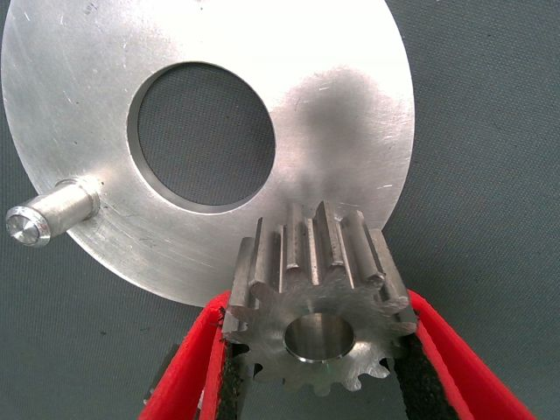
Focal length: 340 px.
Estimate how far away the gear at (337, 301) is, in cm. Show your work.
Real span ≈ 4.1 cm
Endpoints: (233, 280), (415, 318)
Span in the image = √((415 - 233)² + (318 - 280)²) = 186 px
Depth = focal length × real span / span in the image = 340 × 4.1 / 186 = 7.5 cm
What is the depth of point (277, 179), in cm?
11.0
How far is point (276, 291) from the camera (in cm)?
6.9
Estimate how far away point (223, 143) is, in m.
0.11
